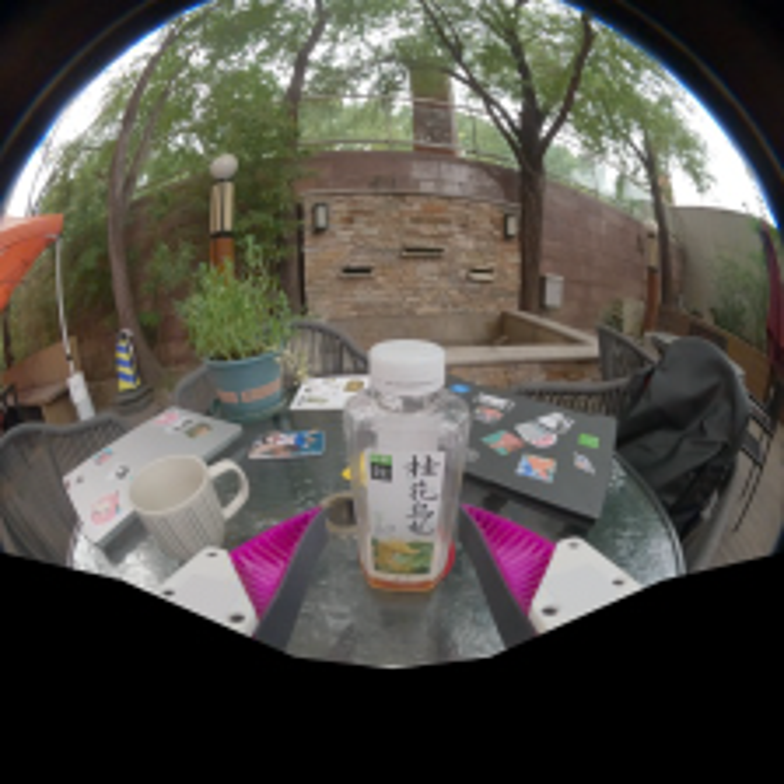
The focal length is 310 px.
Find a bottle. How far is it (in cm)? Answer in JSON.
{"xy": [407, 435], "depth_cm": 14.6}
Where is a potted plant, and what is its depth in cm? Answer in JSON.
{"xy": [239, 323], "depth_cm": 43.1}
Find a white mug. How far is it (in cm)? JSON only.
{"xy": [166, 491], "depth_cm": 23.1}
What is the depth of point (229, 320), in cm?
42.5
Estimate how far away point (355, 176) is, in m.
2.743
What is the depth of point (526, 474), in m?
0.316
